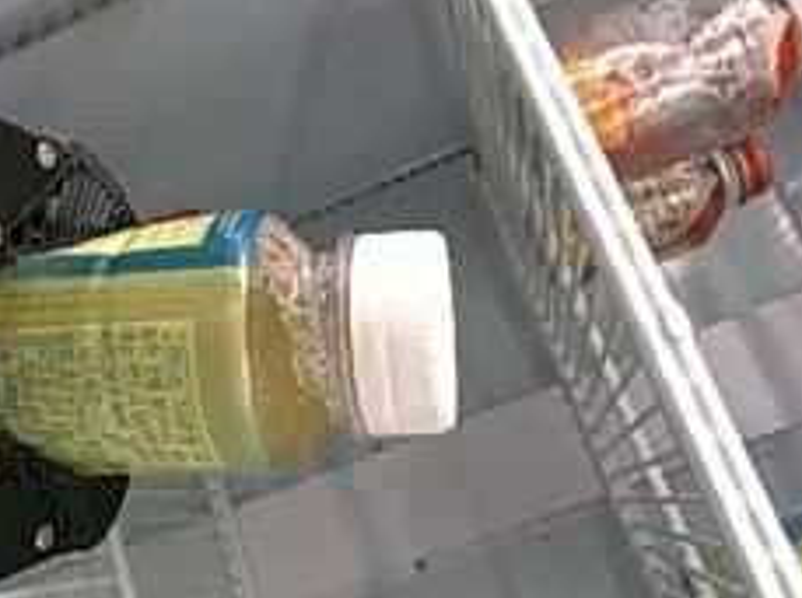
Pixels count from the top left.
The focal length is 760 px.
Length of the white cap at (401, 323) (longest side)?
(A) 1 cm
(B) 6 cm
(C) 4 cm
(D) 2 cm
C
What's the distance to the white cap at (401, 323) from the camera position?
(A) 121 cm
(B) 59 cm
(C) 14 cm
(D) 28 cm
C
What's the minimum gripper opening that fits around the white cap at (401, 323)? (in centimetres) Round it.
2 cm
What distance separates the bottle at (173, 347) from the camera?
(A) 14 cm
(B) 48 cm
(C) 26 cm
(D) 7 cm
A
